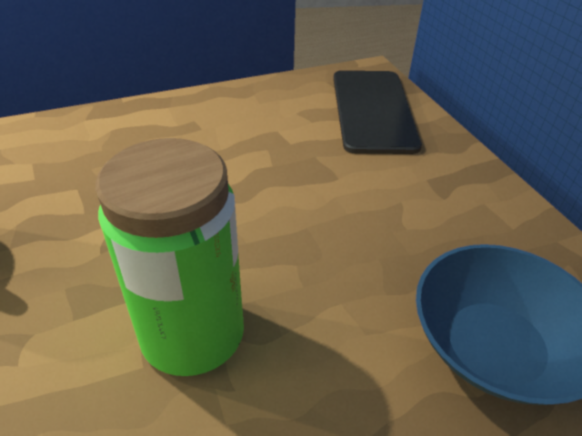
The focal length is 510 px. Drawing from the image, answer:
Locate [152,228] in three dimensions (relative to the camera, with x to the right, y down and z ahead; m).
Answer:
(-0.061, 0.005, 0.225)

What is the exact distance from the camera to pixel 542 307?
342 mm

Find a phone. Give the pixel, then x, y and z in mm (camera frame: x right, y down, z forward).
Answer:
[375, 113], at (86, -107, 523)

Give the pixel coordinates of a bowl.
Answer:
(505, 322)

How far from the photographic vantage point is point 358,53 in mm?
2721

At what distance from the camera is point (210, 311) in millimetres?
273

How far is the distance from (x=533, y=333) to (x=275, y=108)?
33.2 centimetres

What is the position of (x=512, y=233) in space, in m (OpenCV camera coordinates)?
(0.178, 0.013, 0.410)

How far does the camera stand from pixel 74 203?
0.425 metres

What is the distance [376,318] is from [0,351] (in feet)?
0.798

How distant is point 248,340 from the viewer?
33.2cm

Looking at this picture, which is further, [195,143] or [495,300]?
[495,300]

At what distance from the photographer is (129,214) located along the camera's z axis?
0.731 ft

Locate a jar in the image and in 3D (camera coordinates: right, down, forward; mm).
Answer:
[175,252], at (-53, 16, 234)

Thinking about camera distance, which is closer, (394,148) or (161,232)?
(161,232)

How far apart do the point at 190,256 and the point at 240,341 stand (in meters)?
0.105

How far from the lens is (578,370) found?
0.302m

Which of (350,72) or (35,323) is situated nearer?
(35,323)

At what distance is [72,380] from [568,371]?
0.980 ft

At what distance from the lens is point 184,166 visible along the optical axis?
247 millimetres
